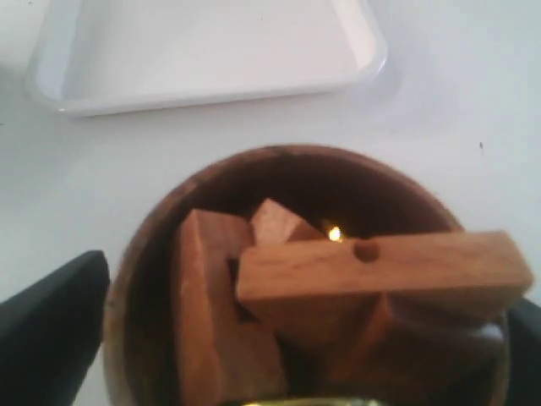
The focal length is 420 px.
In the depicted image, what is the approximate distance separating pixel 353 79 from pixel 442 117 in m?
0.047

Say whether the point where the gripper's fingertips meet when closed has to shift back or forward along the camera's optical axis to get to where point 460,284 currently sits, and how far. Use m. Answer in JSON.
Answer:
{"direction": "back", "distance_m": 0.062}

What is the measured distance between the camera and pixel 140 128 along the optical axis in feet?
0.644

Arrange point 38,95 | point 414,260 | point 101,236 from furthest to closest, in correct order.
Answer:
point 38,95 → point 101,236 → point 414,260

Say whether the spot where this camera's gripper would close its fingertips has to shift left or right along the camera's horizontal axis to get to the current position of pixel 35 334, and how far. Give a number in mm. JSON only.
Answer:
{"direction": "left", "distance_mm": 42}

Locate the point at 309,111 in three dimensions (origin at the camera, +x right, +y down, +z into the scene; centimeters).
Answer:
(2.0, -3.6, 20.3)

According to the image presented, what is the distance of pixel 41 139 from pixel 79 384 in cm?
14.0

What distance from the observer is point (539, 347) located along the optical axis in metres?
0.073

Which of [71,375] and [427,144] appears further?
[427,144]

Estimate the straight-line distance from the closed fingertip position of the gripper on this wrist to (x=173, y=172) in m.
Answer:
0.083

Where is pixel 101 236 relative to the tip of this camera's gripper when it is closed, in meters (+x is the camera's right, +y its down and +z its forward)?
(-0.066, -0.014, 0.041)

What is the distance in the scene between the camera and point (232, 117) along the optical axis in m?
0.201

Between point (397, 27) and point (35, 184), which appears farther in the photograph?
point (397, 27)

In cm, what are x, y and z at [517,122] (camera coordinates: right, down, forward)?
(11.6, -2.9, 19.7)

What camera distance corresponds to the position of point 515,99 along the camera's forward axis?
0.206 meters

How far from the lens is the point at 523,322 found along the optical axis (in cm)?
8.1

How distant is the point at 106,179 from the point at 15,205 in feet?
0.117

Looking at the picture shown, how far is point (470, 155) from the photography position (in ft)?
0.605

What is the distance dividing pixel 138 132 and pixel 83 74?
0.054 m

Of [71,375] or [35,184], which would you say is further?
[35,184]

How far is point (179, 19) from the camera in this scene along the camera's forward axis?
24.6cm

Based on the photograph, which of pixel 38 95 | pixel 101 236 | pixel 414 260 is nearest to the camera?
pixel 414 260

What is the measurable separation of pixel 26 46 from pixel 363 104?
190 mm

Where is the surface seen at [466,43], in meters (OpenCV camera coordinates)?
(0.110, -0.078, 0.235)

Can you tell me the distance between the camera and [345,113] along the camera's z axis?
0.201m

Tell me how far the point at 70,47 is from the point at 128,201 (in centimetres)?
11.7

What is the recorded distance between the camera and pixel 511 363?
71mm
